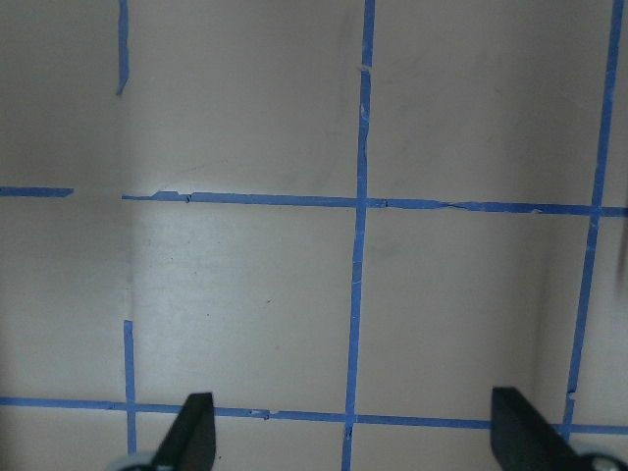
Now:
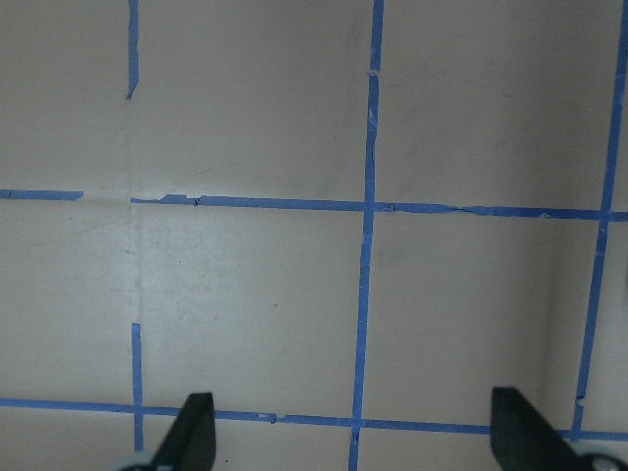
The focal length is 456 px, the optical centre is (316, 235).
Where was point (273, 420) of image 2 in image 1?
[266, 416]
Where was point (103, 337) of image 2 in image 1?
[95, 334]
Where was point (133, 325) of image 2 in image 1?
[125, 322]
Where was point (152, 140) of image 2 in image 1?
[143, 136]
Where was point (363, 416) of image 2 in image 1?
[356, 412]
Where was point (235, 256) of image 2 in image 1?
[227, 253]
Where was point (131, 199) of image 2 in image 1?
[123, 196]
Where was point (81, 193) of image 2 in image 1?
[72, 190]
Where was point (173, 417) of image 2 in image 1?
[166, 415]
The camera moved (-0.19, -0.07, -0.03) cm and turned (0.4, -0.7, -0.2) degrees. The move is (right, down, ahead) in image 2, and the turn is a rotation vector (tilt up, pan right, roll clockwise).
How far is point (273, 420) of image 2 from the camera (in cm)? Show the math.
Match in image 1: (266, 416)
Lens distortion: small
Corrected for the turn = (266, 416) rotated by (-0.4, 0.7, 0.2) degrees = (271, 419)
Shift in x = 271 − 273 = -2 px, too small to triangulate
Estimated depth ≈ 50.8 cm
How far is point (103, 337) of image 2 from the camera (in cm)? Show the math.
Match in image 1: (95, 334)
Lens distortion: small
Corrected for the turn = (95, 334) rotated by (-0.4, 0.7, 0.2) degrees = (101, 336)
Shift in x = 101 − 103 = -2 px, too small to triangulate
Estimated depth ≈ 50.4 cm
